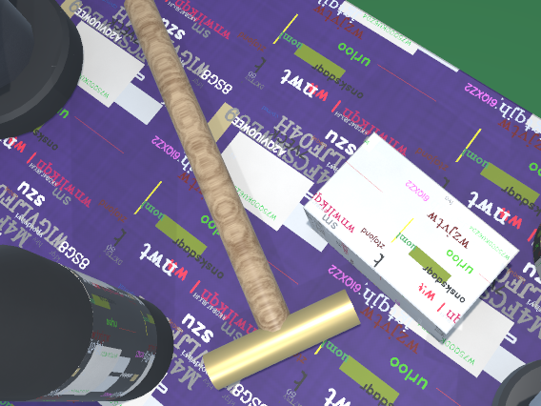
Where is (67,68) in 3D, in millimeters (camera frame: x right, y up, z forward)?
(-162, 108, 573)

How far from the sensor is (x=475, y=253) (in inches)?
17.55

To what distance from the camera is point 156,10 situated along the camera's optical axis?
0.584 meters

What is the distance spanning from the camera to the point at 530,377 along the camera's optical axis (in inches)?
17.62

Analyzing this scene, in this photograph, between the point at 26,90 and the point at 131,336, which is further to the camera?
the point at 26,90

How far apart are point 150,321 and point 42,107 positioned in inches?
8.08

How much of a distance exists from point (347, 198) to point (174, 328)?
0.166 m

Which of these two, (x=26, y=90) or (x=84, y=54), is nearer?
(x=26, y=90)

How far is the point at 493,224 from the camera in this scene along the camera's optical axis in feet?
1.679

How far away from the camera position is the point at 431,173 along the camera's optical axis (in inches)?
20.84

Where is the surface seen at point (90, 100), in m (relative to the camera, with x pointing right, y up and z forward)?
(-0.149, 0.085, 0.592)

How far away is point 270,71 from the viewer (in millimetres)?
573

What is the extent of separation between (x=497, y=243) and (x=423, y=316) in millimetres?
67

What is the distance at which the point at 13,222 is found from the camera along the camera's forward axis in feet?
1.879

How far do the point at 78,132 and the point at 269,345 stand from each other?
0.240 metres

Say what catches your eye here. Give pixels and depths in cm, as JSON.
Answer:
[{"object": "box", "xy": [408, 235], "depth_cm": 45.5}, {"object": "hammer", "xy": [232, 224], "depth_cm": 51.7}]

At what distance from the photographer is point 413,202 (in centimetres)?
46.1
